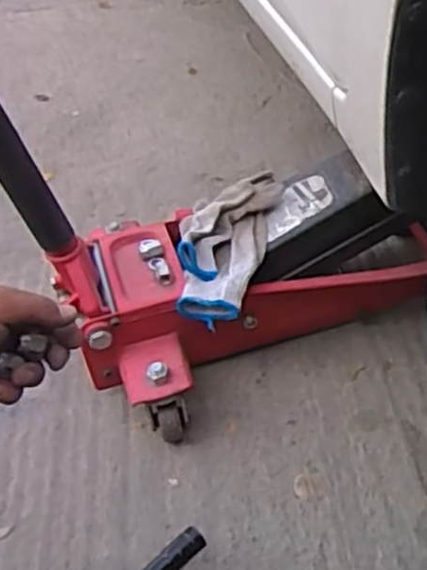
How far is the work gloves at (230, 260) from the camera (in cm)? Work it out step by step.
Opposite edges: (256, 174), (211, 330)
Actual size ≈ 20.2 cm
Size in the image = √((256 - 211)² + (330 - 174)²) = 162 px
Focal length ≈ 730 px
Depth = focal length · actual size / size in the image = 730 · 20.2 / 162 = 91.0 cm
